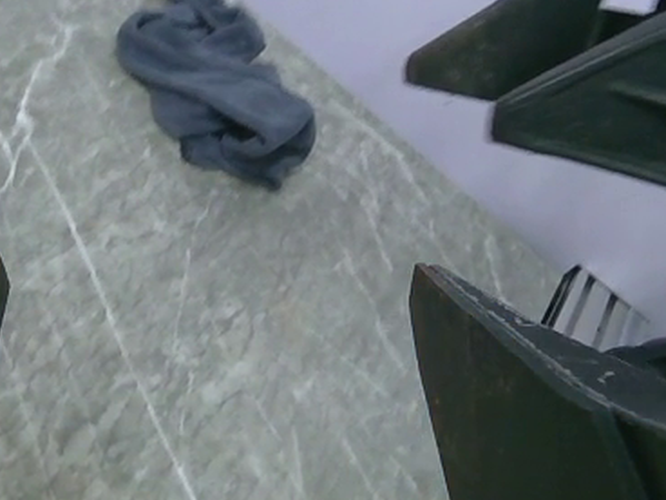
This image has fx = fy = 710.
Depth of the dark cloth at column 210, row 87 from the viewer, in inches?

23.9

Depth of the point at column 152, row 167 from the viewer, in inches?

22.7

Depth of the point at column 513, row 160 from the viewer, in inches?

31.3

Depth of the point at column 317, row 38 from the viewer, in inches?

32.6

Depth of the point at column 404, row 124 from the viewer, in inches?

32.6

Depth of the point at column 596, row 227 from the viewer, in inches?

31.2

